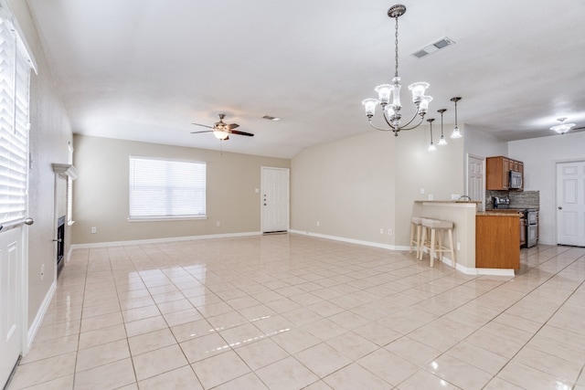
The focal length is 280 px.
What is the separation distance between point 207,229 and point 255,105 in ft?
13.6

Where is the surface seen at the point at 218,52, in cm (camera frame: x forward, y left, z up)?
(287, 77, 148)

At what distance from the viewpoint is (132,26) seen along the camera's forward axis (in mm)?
2418

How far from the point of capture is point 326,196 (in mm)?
7602

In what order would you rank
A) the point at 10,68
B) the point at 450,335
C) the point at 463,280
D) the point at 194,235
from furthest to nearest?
the point at 194,235, the point at 463,280, the point at 450,335, the point at 10,68

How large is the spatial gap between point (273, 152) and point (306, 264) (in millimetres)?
4345

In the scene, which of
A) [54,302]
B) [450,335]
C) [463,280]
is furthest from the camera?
[463,280]

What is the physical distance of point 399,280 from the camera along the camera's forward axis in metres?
3.73

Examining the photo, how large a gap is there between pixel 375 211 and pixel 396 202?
1.85 ft

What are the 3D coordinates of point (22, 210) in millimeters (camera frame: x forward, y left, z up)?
(1987, 1943, -112)

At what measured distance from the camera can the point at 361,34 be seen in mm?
2535

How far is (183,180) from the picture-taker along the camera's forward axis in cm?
710

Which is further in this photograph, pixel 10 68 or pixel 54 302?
pixel 54 302

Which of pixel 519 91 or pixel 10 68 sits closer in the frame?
pixel 10 68

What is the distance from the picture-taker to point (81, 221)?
584 centimetres

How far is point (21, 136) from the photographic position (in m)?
1.94

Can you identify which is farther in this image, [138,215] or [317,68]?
[138,215]

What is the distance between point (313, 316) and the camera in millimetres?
2623

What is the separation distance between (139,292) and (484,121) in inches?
256

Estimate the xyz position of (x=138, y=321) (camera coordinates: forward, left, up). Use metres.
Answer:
(2.54, 1.42, -1.16)

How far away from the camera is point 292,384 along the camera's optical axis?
1.69m

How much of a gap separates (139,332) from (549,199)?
8.81 m

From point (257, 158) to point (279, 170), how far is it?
33.4 inches
